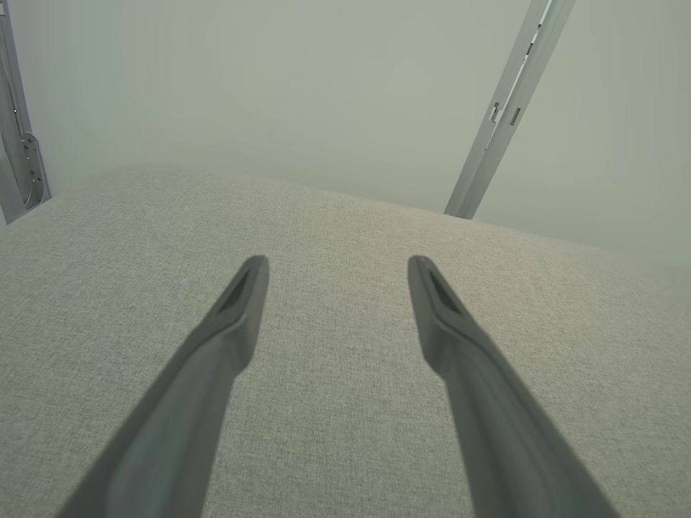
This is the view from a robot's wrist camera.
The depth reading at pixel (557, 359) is thirty-one centimetres.
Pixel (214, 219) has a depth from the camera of thirty-seven centimetres.
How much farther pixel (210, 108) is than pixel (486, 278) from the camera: thirty-two centimetres.
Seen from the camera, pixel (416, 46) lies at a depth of sixty-five centimetres.
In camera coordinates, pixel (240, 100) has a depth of seventy centimetres.
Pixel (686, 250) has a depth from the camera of eighty-seven centimetres.
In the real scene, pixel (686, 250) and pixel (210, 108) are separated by one hundred sixteen centimetres, point to point.
